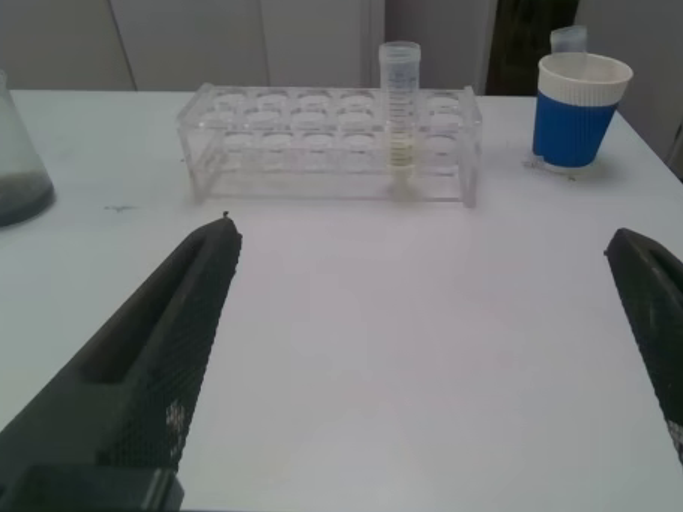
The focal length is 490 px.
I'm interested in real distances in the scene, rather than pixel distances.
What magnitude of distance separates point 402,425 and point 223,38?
1.33 meters

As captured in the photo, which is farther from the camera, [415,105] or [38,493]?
[415,105]

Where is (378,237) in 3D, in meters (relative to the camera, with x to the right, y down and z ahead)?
(0.029, -0.014, 0.378)

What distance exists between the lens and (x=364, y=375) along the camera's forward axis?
281mm

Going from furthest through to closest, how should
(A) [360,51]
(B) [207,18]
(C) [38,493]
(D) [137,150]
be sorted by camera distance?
(B) [207,18], (A) [360,51], (D) [137,150], (C) [38,493]

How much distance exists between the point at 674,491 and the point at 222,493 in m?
0.22

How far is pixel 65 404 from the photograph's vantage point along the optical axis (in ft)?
0.25

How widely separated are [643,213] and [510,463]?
0.880 ft

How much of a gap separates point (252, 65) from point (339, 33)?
37.4 cm

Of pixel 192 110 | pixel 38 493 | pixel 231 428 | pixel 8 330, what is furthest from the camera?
pixel 192 110

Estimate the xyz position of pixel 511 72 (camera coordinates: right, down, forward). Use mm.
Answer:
(927, -997, 2574)

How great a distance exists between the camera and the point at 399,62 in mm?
355

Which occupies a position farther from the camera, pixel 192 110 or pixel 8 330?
pixel 192 110

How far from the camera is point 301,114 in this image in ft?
1.34

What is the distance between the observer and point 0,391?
0.947ft

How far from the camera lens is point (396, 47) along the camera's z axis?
36.0 cm

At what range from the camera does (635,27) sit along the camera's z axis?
132.5 cm

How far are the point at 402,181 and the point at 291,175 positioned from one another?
3.70 inches

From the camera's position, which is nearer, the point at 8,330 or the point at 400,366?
the point at 400,366

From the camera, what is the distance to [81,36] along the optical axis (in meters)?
1.35

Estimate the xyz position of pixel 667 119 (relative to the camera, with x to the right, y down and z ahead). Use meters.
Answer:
(1.026, -0.432, 1.441)

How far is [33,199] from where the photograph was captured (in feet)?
1.37
